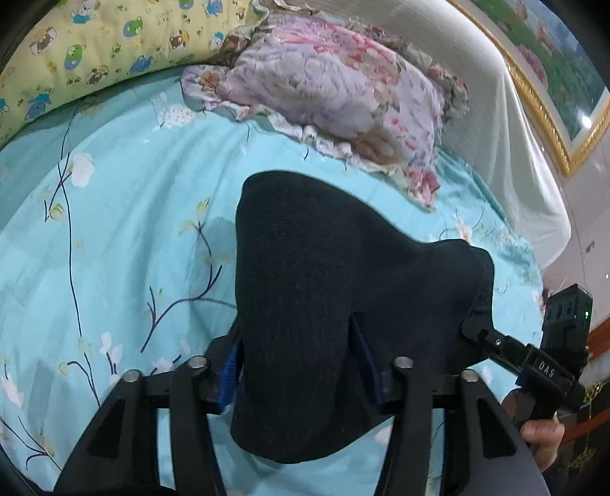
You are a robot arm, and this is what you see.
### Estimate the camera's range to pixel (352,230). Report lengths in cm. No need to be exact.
12 cm

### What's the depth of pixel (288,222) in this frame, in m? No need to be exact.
0.11 m

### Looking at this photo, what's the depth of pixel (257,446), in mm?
73 mm

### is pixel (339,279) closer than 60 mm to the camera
no

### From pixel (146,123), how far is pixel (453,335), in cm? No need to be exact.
36 cm

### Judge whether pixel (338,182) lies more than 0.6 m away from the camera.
no

